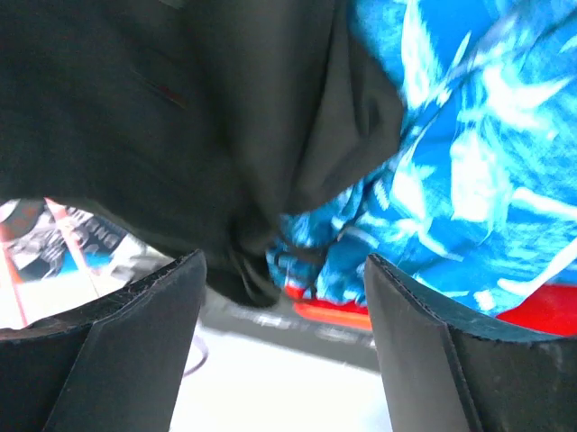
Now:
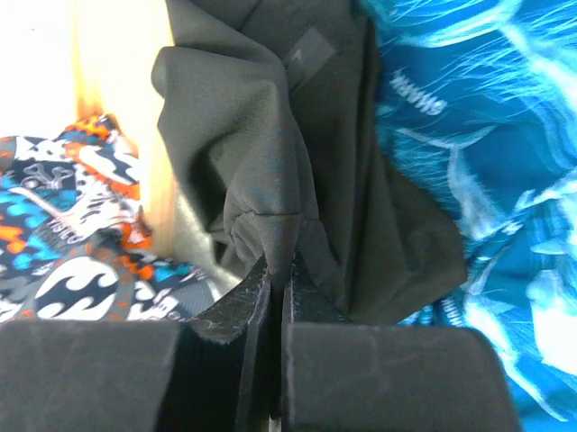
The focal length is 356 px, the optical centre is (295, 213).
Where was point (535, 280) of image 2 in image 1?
[457, 139]
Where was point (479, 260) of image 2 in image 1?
[411, 135]
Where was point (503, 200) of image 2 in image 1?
[445, 53]
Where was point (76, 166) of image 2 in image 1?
out of view
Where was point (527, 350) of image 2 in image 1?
[442, 209]
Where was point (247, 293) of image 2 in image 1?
on the gripper
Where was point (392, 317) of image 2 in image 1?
[336, 175]
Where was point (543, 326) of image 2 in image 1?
[458, 179]
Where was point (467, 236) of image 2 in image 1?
[406, 106]
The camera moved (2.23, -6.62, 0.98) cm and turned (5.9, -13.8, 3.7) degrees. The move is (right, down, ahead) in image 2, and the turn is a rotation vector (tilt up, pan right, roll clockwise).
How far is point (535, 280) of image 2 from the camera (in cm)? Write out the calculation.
Same point in image 1: (457, 139)
Lens distortion: small
With the camera's turn undone = (457, 139) rotated by (-5.9, 13.8, -3.7) degrees = (566, 154)
Disparity in y = 154 - 280 = -126 px
Pixels from centre = 154 - 213 = -59 px
Depth = (focal length * move down - pixels from centre * move ahead) / disparity = (356 * (-6.62) - (-59) * 0.98) / (-126) = (-2356.72 - (-57.82)) / (-126) = -2298.9 / (-126) = 18.2 cm
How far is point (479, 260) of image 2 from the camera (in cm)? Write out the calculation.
Same point in image 1: (411, 135)
Lens distortion: small
With the camera's turn undone = (411, 135) rotated by (-5.9, 13.8, -3.7) degrees = (508, 155)
Disparity in y = 155 - 260 = -105 px
Pixels from centre = 155 - 213 = -58 px
Depth = (focal length * move down - pixels from centre * move ahead) / disparity = (356 * (-6.62) - (-58) * 0.98) / (-105) = (-2356.72 - (-56.84)) / (-105) = -2299.88 / (-105) = 21.9 cm
